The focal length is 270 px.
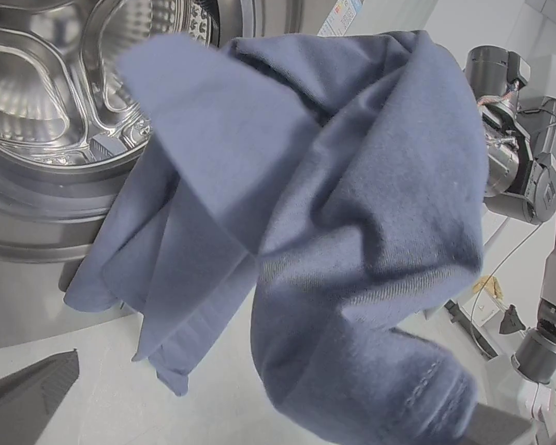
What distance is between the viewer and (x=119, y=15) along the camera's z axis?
1.113ft

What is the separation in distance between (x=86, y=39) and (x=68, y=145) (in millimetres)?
222

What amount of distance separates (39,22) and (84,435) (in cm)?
67.8

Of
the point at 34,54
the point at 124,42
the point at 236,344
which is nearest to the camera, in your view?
the point at 34,54

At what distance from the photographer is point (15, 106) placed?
0.922 ft

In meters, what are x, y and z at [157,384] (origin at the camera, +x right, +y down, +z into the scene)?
(-0.214, 0.319, 0.434)

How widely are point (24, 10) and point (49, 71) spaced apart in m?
0.117

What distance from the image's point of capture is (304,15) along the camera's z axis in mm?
289

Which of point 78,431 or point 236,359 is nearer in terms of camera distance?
point 78,431

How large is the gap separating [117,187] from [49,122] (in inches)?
11.12

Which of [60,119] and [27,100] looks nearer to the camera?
[27,100]

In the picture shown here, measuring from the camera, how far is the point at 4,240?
17.9 centimetres

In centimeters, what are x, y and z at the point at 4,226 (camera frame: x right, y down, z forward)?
(-26.2, 0.5, 17.2)

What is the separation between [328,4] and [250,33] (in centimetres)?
13.9

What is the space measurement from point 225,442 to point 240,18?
26.38 inches

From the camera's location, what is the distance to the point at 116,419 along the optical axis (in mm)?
332

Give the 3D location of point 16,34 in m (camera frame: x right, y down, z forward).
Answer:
(-0.379, -0.303, 0.226)

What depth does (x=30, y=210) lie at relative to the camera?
18.9cm

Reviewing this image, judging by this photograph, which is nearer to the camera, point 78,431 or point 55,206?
point 55,206

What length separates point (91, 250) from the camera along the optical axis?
0.257 meters

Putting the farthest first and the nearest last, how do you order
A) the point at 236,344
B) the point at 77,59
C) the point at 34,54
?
the point at 236,344 → the point at 77,59 → the point at 34,54

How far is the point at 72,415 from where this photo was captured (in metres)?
0.284

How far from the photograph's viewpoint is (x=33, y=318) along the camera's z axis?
274 mm
